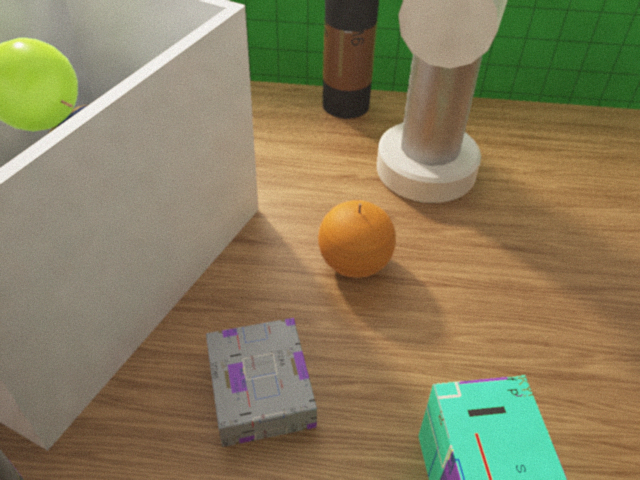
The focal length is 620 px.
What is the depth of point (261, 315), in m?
0.550
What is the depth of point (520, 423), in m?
0.399
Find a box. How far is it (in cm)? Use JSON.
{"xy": [260, 382], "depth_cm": 46.9}
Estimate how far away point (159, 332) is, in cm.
53.5
